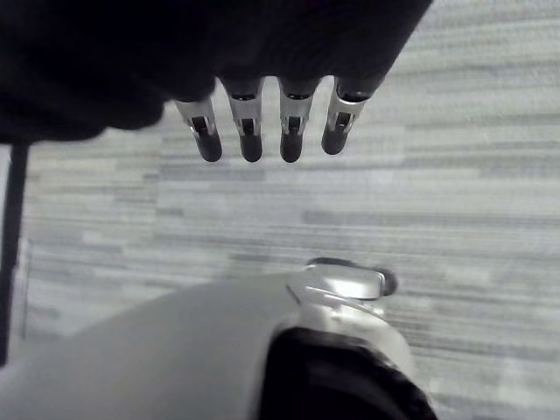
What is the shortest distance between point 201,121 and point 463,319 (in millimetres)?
587

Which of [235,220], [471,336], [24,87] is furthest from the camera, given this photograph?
[235,220]

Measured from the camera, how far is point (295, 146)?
0.180m

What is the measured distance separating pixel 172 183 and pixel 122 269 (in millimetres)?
274

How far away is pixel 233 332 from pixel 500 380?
0.551 m

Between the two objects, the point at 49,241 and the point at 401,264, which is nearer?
the point at 401,264

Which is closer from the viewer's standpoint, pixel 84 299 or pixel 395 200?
pixel 395 200

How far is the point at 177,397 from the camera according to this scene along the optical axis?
16.1 cm

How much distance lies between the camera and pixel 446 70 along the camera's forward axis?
0.556 m

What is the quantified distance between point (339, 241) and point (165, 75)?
21.29 inches

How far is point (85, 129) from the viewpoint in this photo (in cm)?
8.1

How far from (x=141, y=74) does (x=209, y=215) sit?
62.0cm

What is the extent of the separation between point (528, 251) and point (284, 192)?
483mm

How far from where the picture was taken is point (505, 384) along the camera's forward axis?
1.539 ft

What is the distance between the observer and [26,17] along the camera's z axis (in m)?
0.084

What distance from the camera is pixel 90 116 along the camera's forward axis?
0.075m

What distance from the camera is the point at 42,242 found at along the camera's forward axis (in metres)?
0.807

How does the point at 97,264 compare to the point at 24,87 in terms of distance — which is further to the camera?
the point at 97,264

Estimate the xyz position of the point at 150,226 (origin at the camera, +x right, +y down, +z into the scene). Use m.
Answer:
(-0.335, 0.017, 0.718)

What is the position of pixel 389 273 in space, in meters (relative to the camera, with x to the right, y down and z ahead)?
(0.239, 0.109, 0.540)

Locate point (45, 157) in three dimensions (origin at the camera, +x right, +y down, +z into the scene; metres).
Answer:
(-0.746, -0.204, 0.861)

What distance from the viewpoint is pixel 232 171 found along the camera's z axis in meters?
0.672

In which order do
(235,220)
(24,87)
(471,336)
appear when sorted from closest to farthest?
(24,87), (471,336), (235,220)
